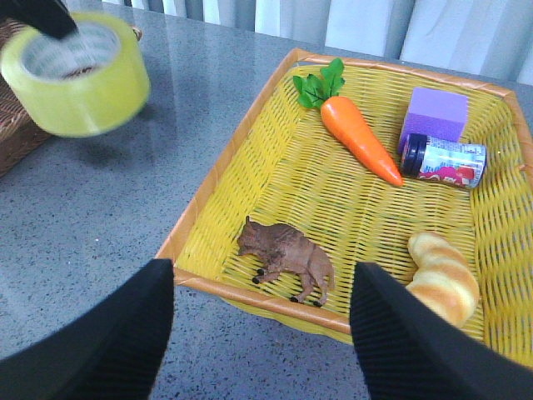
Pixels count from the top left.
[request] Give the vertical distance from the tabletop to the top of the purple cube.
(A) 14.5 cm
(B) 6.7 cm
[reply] (B) 6.7 cm
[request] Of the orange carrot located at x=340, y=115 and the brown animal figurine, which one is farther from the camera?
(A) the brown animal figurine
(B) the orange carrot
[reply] (B) the orange carrot
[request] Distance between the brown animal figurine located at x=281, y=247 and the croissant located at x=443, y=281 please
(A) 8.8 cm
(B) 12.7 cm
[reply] (B) 12.7 cm
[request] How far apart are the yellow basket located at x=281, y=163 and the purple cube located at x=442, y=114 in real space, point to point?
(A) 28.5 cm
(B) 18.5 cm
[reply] (B) 18.5 cm
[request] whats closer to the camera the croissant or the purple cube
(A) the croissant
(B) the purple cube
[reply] (A) the croissant
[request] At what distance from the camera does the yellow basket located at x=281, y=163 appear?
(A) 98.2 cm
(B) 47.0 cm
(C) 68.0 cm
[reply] (B) 47.0 cm
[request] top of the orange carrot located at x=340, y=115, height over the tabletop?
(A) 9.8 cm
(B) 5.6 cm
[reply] (B) 5.6 cm
